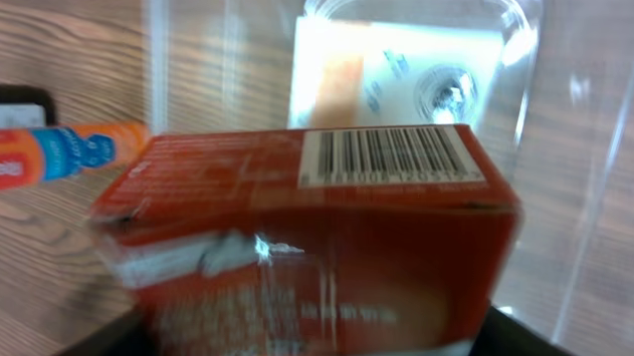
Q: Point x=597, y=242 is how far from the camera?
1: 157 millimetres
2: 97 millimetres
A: 1
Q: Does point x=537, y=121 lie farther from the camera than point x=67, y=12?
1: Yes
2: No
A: 2
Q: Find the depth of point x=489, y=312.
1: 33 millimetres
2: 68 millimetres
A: 2
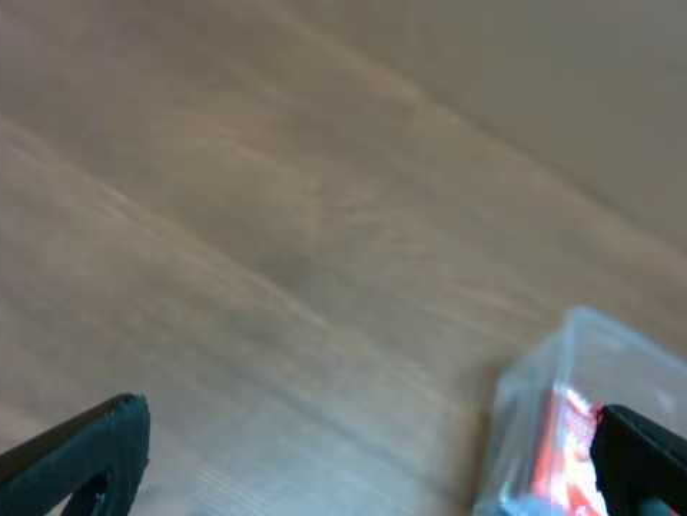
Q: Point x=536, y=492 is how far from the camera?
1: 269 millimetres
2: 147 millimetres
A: 1
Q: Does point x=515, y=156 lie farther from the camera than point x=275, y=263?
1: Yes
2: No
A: 1
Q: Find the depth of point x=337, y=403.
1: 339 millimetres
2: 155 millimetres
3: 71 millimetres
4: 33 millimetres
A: 1
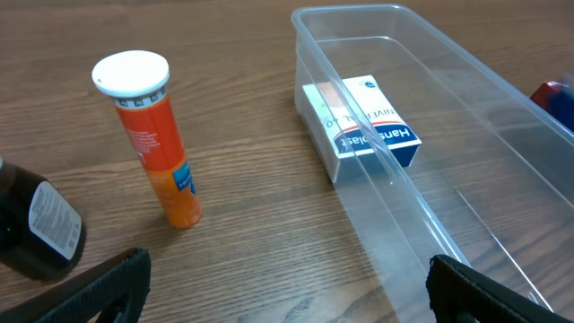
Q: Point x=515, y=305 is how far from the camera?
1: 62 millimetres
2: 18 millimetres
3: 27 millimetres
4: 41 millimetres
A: 1
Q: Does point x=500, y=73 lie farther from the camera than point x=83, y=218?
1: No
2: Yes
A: 2
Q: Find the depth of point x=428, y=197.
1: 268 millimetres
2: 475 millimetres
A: 1
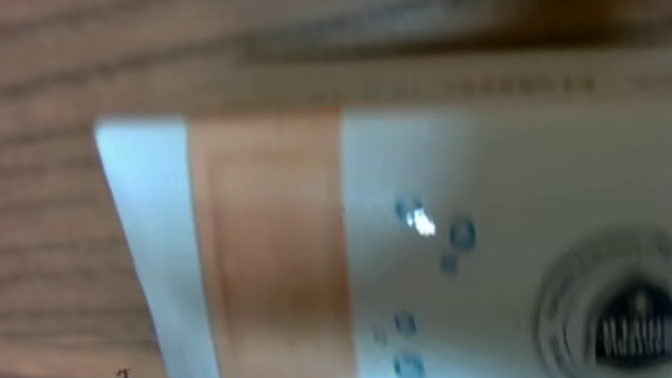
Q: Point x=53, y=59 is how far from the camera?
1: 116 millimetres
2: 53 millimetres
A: 1
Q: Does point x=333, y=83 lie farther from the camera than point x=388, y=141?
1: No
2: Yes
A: 2
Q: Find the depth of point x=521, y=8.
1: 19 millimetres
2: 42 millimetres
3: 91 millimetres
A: 3
